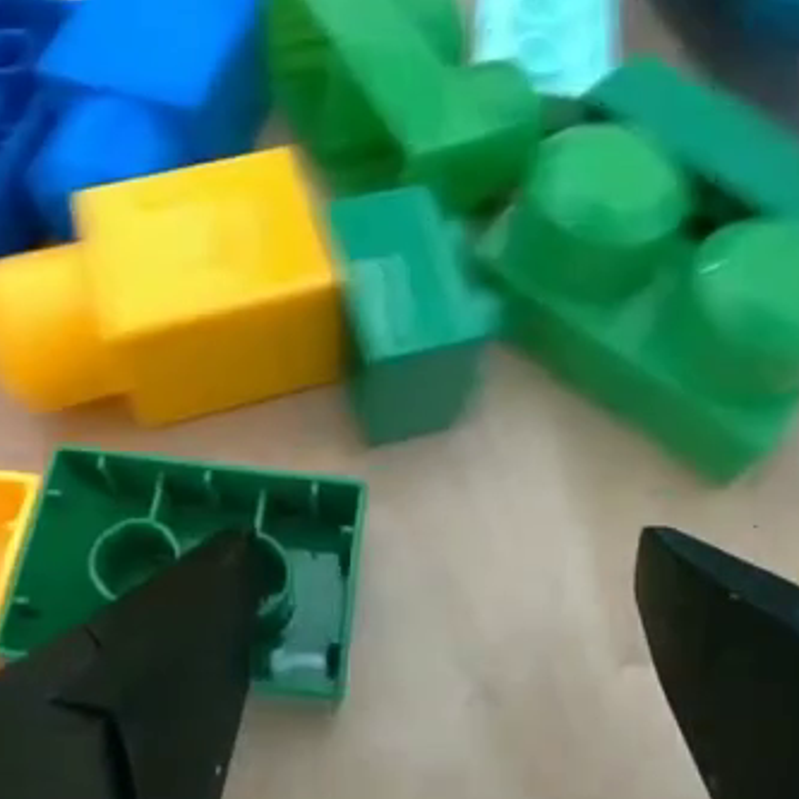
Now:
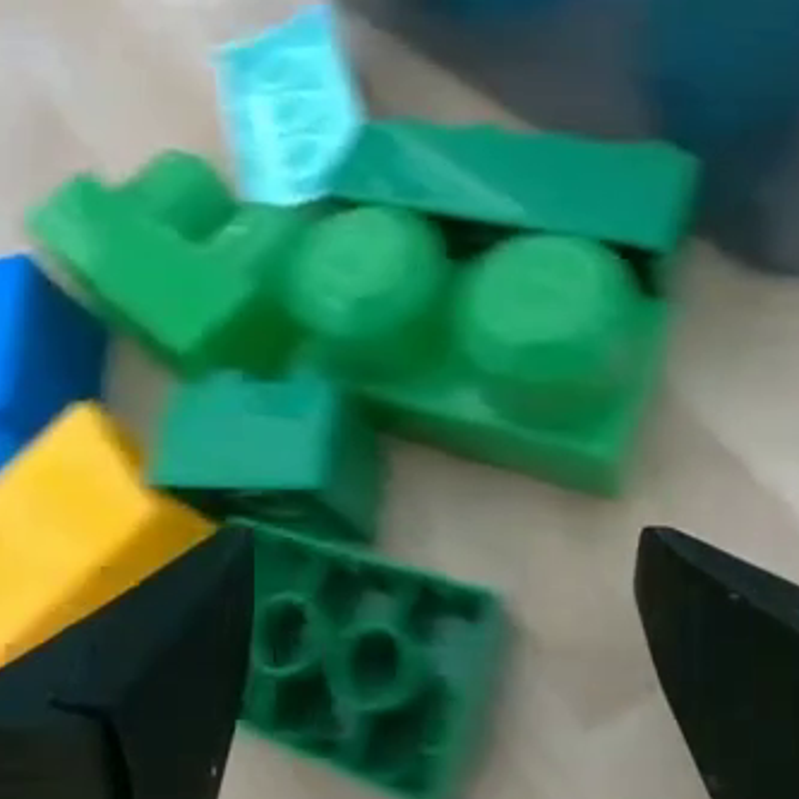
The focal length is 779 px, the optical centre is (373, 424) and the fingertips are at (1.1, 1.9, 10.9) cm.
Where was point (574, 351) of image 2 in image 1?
out of view
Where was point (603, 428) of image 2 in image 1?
[761, 418]
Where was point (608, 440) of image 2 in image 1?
[762, 431]
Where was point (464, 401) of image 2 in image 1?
[627, 344]
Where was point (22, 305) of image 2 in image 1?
[242, 27]
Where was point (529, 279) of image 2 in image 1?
[797, 261]
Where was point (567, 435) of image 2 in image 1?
[722, 410]
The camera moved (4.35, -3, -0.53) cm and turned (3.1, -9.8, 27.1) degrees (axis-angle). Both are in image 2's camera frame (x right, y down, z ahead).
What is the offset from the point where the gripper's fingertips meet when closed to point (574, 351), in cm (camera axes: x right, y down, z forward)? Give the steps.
Same point in image 1: out of view, so can't triangulate
Depth by eye ≈ 11.2 cm
Right of the camera = (x − centre x) × depth ÷ focal length = (574 − 373) × 11.2 ÷ 779 = 2.9 cm
Down from the camera = (y − centre y) × depth ÷ focal length = (351 − 424) × 11.2 ÷ 779 = -1.0 cm
Offset = (right, down, depth) − fingertips = (2.9, -1.0, 11.2) − (1.1, 1.9, 10.9) = (1.8, -2.9, 0.3) cm
Would the fingertips close on that exact spot? no
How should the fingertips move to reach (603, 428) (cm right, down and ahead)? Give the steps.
Same point in image 1: (761, 418)
Lens distortion: small
Corrected for the turn = (761, 418) rotated by (-3.1, 9.8, -27.1) degrees = (895, 233)
Parallax in x = 895 − 603 = 292 px
Pixels from centre = 895 − 373 = 522 px
Depth = (focal length × move right − pixels from centre × move ahead) ÷ parallax = (779 × 4.35 − 522 × (-0.53)) ÷ 292 = (3388.65 − (-276.66)) ÷ 292 = 3665.31 ÷ 292 = 12.6 cm
Right of the camera = (x − centre x) × depth ÷ focal length = (603 − 373) × 12.6 ÷ 779 = 3.7 cm
Down from the camera = (y − centre y) × depth ÷ focal length = (428 − 424) × 12.6 ÷ 779 = 0.1 cm
Offset = (right, down, depth) − fingertips = (3.7, 0.1, 12.6) − (1.1, 1.9, 10.9) = (2.6, -1.8, 1.7) cm
Would the fingertips close on that exact spot? no
